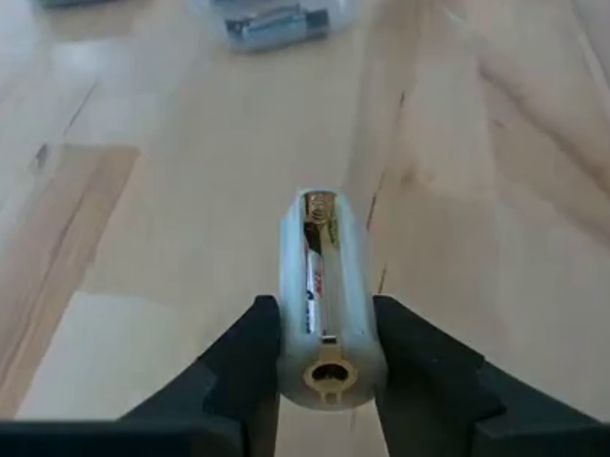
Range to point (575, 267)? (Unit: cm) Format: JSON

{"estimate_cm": 15.4}

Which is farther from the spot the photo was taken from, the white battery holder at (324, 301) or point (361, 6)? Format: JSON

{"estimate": "point (361, 6)"}

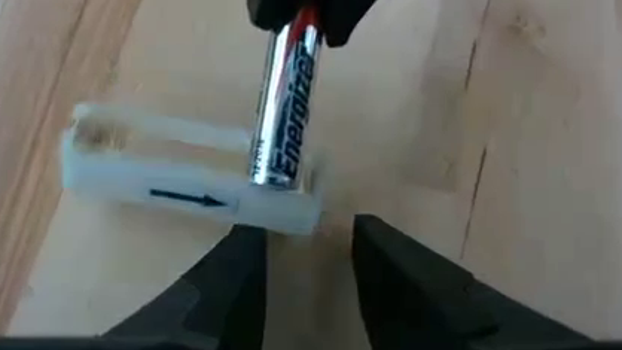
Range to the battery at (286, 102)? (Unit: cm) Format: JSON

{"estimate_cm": 8.8}

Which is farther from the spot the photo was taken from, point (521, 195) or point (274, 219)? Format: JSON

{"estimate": "point (521, 195)"}

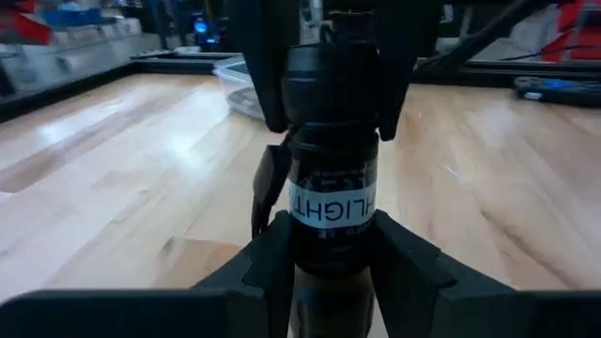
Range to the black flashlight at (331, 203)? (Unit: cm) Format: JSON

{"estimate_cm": 8.4}

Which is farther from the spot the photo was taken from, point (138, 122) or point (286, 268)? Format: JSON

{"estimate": "point (138, 122)"}

